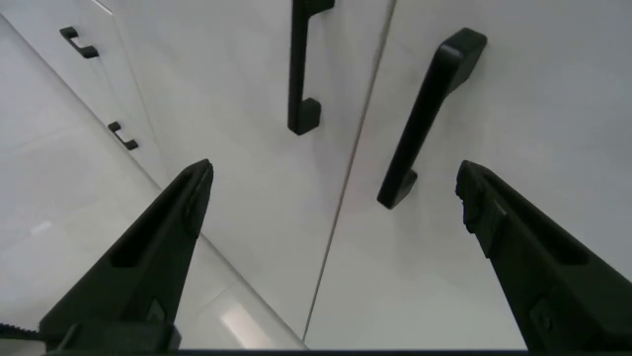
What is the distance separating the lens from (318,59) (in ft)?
0.577

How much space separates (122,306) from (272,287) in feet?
1.438

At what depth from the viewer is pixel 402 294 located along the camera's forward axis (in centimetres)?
23.1

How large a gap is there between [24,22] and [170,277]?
125.4cm

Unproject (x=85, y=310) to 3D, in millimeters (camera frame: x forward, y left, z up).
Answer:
(63, 45, -26)

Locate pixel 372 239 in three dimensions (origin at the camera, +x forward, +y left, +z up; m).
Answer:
(0.224, -0.040, -0.042)

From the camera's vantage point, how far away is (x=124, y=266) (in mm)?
79

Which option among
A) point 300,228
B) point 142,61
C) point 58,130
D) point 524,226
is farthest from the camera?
point 58,130

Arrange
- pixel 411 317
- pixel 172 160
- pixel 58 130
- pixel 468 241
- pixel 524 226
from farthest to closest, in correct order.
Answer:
pixel 58 130, pixel 172 160, pixel 411 317, pixel 468 241, pixel 524 226

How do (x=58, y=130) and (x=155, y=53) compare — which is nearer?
(x=155, y=53)

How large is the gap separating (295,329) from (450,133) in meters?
0.454

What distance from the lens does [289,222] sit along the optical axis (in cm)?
31.3

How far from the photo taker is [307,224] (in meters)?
0.286

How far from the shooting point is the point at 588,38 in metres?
0.092

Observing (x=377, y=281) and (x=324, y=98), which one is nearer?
(x=324, y=98)

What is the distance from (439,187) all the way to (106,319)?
0.143 meters

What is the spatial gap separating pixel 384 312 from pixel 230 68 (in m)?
0.229

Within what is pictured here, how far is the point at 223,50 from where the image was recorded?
243 mm

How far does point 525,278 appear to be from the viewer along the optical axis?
83mm

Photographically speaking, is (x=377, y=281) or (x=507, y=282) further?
(x=377, y=281)

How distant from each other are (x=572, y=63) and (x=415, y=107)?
0.161 ft

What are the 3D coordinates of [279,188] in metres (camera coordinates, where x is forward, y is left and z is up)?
(0.290, 0.030, -0.009)

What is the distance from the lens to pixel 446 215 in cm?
16.5
